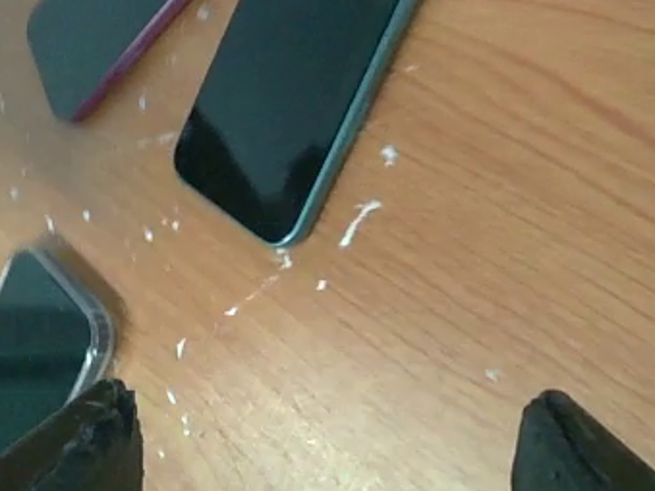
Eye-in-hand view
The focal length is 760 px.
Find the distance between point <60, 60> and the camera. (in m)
0.336
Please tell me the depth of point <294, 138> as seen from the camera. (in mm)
258
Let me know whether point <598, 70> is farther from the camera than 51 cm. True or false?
false
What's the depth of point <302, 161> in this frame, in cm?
25.5
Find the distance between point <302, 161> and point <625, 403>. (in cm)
12.3
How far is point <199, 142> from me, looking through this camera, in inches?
11.2
